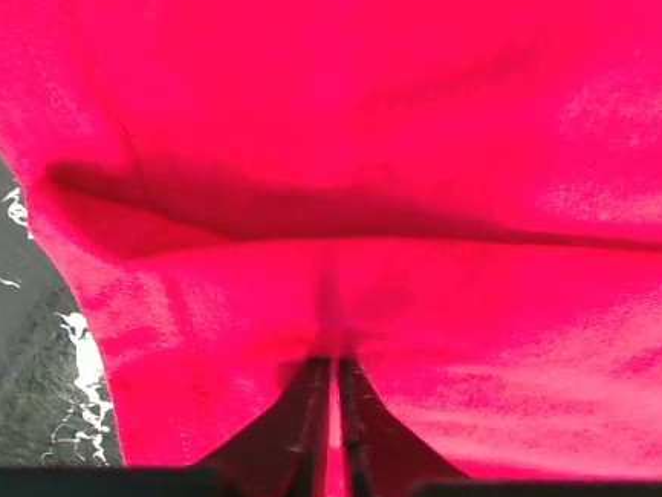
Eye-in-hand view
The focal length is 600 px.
I want to know how far the t-shirt near x=462, y=110 is from the spot at x=575, y=286.
0.043 m
Depth estimate for the t-shirt near x=462, y=110, please.
0.101 m
How far does the spot at x=444, y=159 lie from the point of view of this shot?
0.107 m
Along the viewing direction, how far away is the spot at x=141, y=424?
0.153 m
